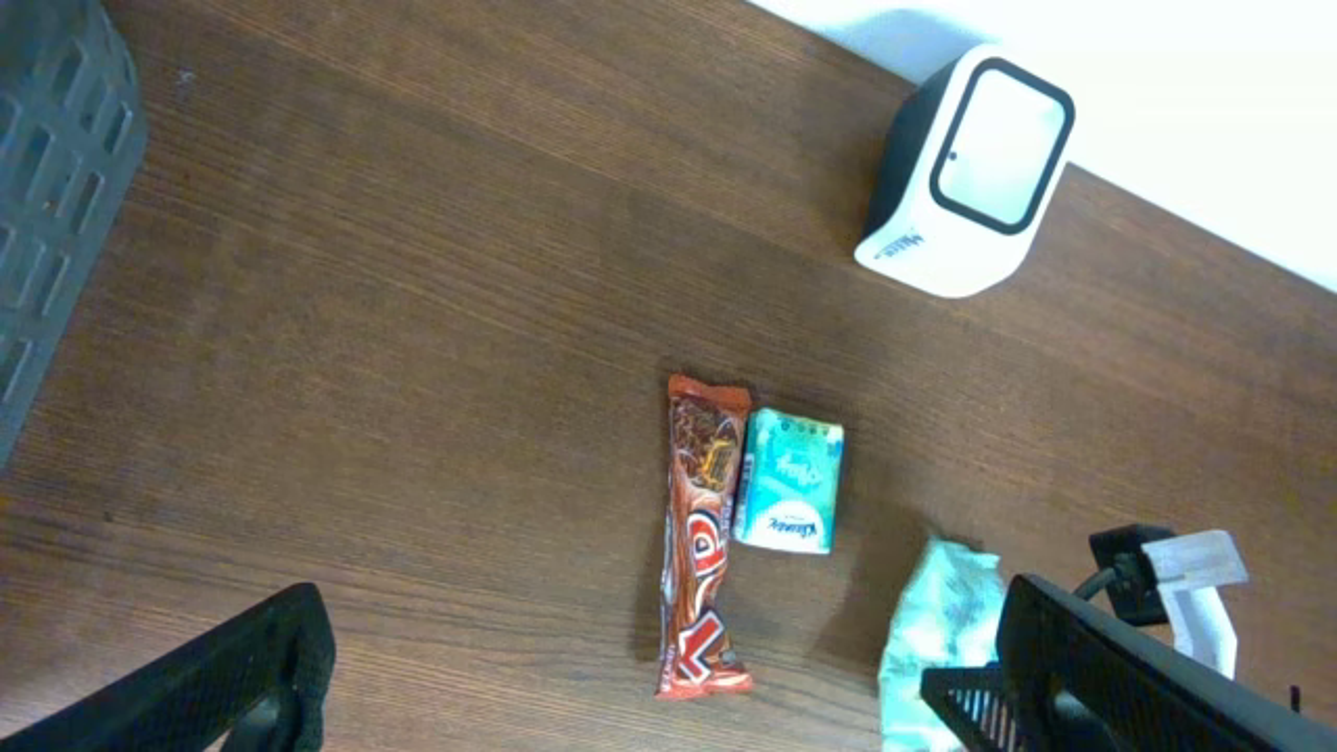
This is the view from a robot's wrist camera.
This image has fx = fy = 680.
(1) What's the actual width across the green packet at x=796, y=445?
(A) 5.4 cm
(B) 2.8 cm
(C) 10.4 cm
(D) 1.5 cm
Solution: (A) 5.4 cm
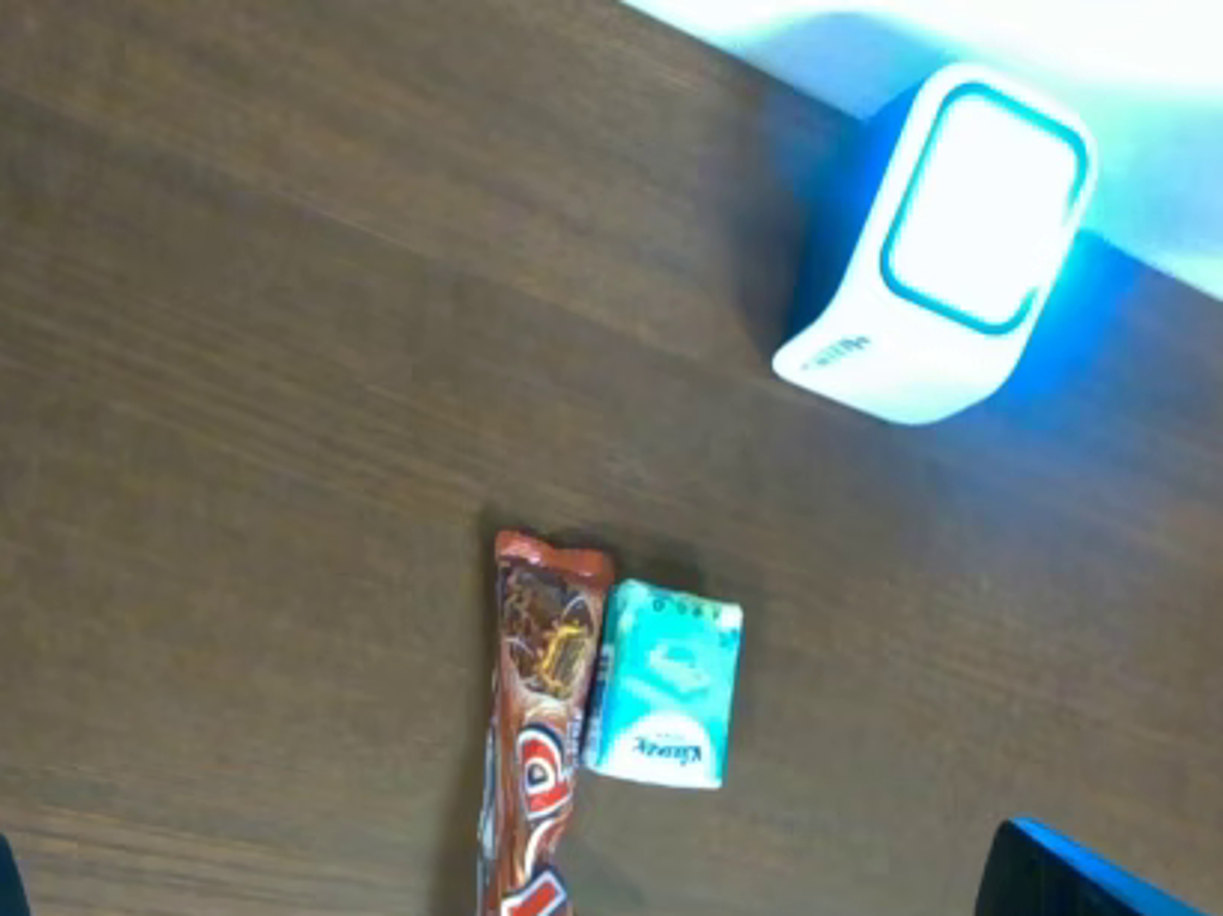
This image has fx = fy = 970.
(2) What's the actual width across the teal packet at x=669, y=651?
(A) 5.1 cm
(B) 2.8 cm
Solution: (A) 5.1 cm
